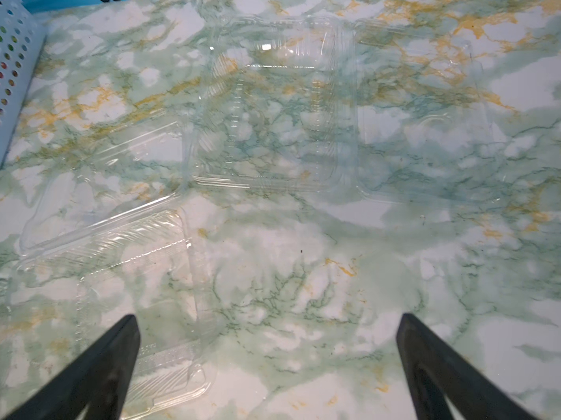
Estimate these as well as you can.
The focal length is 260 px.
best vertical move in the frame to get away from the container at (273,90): down
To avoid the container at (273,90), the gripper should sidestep left.
